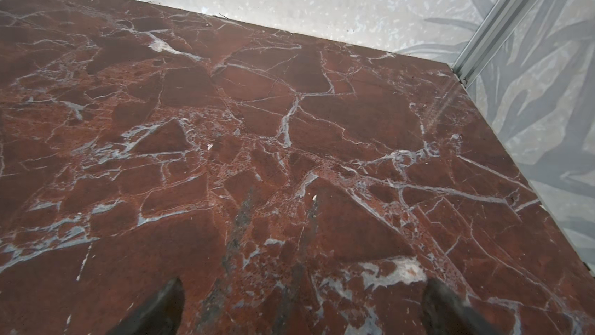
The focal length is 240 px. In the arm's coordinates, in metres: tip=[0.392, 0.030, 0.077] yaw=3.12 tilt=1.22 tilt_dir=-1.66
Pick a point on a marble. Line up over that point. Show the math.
Marble: pixel (298, 171)
Spot straight below the gripper: (278, 323)
Offset right in the picture ≈ 0.013 m
Offset up in the picture ≈ 0.106 m
Picture right, in the arm's axes = (cos(yaw), sin(yaw)) = (cos(3.12), sin(3.12)) = (-1.000, 0.022)
Picture up, in the arm's axes = (-sin(yaw), cos(yaw)) = (-0.022, -1.000)
Move = offset right * picture right + offset up * picture up = 0.013 * (-1.000, 0.022) + 0.106 * (-0.022, -1.000) = (-0.015, -0.106) m
New position = tip + move = (0.392, 0.030) + (-0.015, -0.106) = (0.377, -0.076) m
Length of the move = sqrt((-0.015)^2 + (-0.106)^2) = 0.107 m
Lined up to begin with (within 0.02 m)? 0.107 >= 0.02, so no
